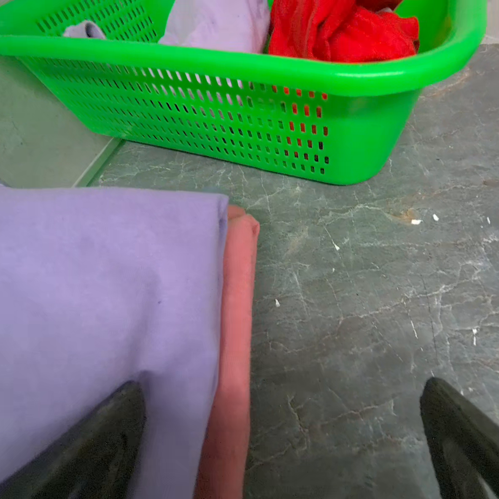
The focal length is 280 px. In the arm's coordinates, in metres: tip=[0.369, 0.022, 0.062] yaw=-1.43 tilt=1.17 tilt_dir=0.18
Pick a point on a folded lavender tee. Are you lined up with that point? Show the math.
Folded lavender tee: pixel (31, 285)
Spot straight below the gripper: (290, 433)
Error right in the image ≈ -0.083 m
Error up in the image ≈ 0.031 m
Image right, in the arm's axes = (cos(yaw), sin(yaw)) = (cos(-1.43), sin(-1.43)) = (0.140, -0.990)
Image up, in the arm's axes = (-sin(yaw), cos(yaw)) = (0.990, 0.140)
Move = error right × image right + error up × image up = -0.083 × (0.140, -0.990) + 0.031 × (0.990, 0.140) = (0.019, 0.087) m
New position = tip + move = (0.369, 0.022) + (0.019, 0.087) = (0.388, 0.109) m
Length of the move = √(0.019² + 0.087²) = 0.089 m
Lined up (within 0.02 m)? 0.089 ≥ 0.02, so no
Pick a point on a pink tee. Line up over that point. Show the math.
Pink tee: pixel (235, 307)
Spot straight below the gripper: (290, 433)
Error right in the image ≈ -0.018 m
Error up in the image ≈ 0.034 m
Image right, in the arm's axes = (cos(yaw), sin(yaw)) = (cos(-1.43), sin(-1.43)) = (0.140, -0.990)
Image up, in the arm's axes = (-sin(yaw), cos(yaw)) = (0.990, 0.140)
Move = error right × image right + error up × image up = -0.018 × (0.140, -0.990) + 0.034 × (0.990, 0.140) = (0.031, 0.023) m
New position = tip + move = (0.369, 0.022) + (0.031, 0.023) = (0.400, 0.045) m
Length of the move = √(0.031² + 0.023²) = 0.039 m
Lined up before the move (within 0.02 m)? 0.039 ≥ 0.02, so no
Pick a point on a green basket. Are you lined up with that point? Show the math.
Green basket: pixel (185, 57)
Spot straight below the gripper: (290, 433)
Error right in the image ≈ -0.044 m
Error up in the image ≈ 0.145 m
Image right, in the arm's axes = (cos(yaw), sin(yaw)) = (cos(-1.43), sin(-1.43)) = (0.140, -0.990)
Image up, in the arm's axes = (-sin(yaw), cos(yaw)) = (0.990, 0.140)
Move = error right × image right + error up × image up = -0.044 × (0.140, -0.990) + 0.145 × (0.990, 0.140) = (0.137, 0.064) m
New position = tip + move = (0.369, 0.022) + (0.137, 0.064) = (0.506, 0.086) m
Length of the move = √(0.137² + 0.064²) = 0.151 m
Lined up (within 0.02 m)? 0.151 ≥ 0.02, so no
